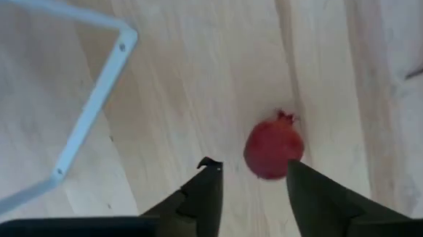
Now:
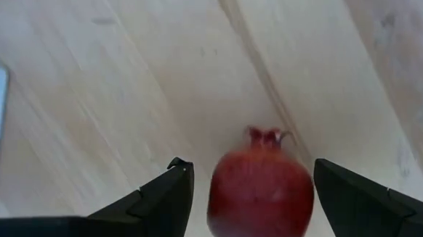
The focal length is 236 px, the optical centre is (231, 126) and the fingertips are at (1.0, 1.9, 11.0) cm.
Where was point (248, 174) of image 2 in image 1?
[272, 133]
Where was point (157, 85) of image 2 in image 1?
[229, 72]
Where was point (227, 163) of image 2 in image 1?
[263, 124]
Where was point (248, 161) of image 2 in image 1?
[274, 127]
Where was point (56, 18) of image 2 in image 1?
[180, 13]
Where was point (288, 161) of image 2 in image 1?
[295, 132]
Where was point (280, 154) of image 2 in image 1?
[292, 128]
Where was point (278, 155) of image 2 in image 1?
[291, 128]
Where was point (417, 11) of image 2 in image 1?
[389, 72]
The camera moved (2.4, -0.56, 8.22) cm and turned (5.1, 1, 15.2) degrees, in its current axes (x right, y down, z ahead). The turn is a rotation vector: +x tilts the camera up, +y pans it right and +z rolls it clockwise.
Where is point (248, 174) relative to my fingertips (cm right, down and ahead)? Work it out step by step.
Same point in image 1: (272, 133)
Lens distortion: small
With the camera's turn undone = (272, 133) rotated by (-5.1, -1, -15.2) degrees = (271, 143)
Parallax in y = 143 - 174 = -31 px
Pixels from centre = 143 - 126 = 17 px
Depth = (focal length * move down - pixels from centre * move ahead) / parallax = (236 * (-0.56) - 17 * 8.22) / (-31) = (-132.16 - 139.74) / (-31) = -271.9 / (-31) = 8.8 cm
Right of the camera = (x - centre x) * depth / focal length = (248 - 231) * 8.8 / 236 = 0.6 cm
Down from the camera = (y - centre y) * depth / focal length = (174 - 126) * 8.8 / 236 = 1.8 cm
From the fingertips = (right, down, depth) - fingertips = (0.6, 1.8, 8.8) - (1.0, 1.9, 11.0) = (-0.4, -0.1, -2.2) cm
Between the fingers? yes
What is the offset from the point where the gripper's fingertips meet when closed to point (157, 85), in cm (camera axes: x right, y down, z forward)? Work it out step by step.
Same point in image 1: (229, 72)
Lens distortion: small
With the camera's turn undone = (229, 72) rotated by (-5.1, -1, -15.2) degrees = (214, 96)
Parallax in x = 214 - 157 = 57 px
Pixels from centre = 214 - 231 = -17 px
Depth = (focal length * move right - pixels from centre * move ahead) / parallax = (236 * 2.4 - (-17) * 8.22) / 57 = (566.4 - (-139.74)) / 57 = 706.14 / 57 = 12.4 cm
Right of the camera = (x - centre x) * depth / focal length = (157 - 231) * 12.4 / 236 = -3.9 cm
Down from the camera = (y - centre y) * depth / focal length = (85 - 126) * 12.4 / 236 = -2.2 cm
From the fingertips = (right, down, depth) - fingertips = (-3.9, -2.2, 12.4) - (1.0, 1.9, 11.0) = (-4.9, -4.1, 1.4) cm
Between the fingers? no
